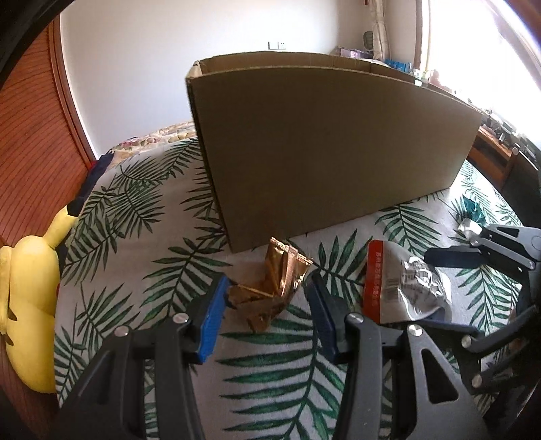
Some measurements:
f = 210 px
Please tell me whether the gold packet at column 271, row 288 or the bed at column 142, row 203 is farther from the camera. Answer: The bed.
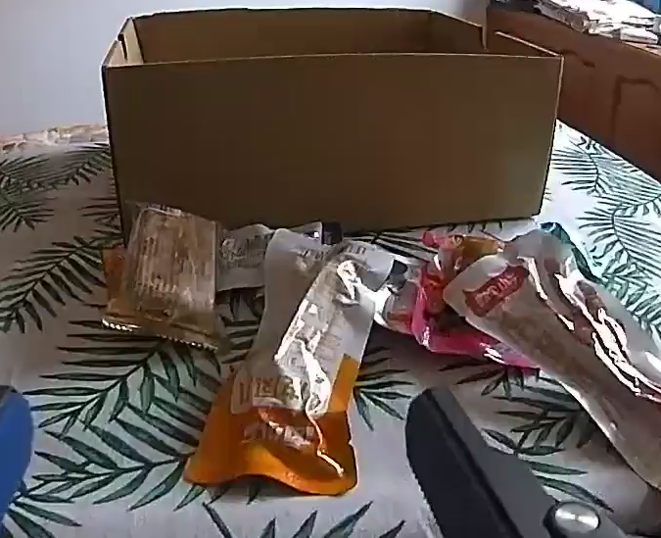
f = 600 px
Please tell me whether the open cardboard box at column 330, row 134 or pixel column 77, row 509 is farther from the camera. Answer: The open cardboard box at column 330, row 134.
